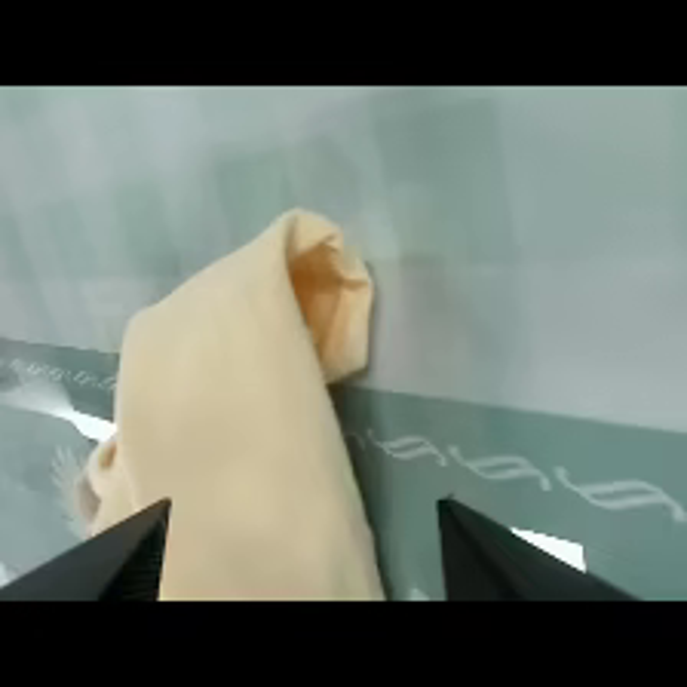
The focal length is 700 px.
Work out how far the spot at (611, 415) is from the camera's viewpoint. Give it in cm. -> Approximately 18.2 cm.
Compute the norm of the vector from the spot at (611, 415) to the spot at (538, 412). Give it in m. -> They're about 0.021 m apart.
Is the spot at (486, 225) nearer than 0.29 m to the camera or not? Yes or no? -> Yes.
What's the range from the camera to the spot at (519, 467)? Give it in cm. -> About 20.9 cm from the camera.
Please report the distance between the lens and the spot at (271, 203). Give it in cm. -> Close to 25.3 cm.
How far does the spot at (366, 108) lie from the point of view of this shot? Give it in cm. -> The camera is 20.8 cm from the spot at (366, 108).
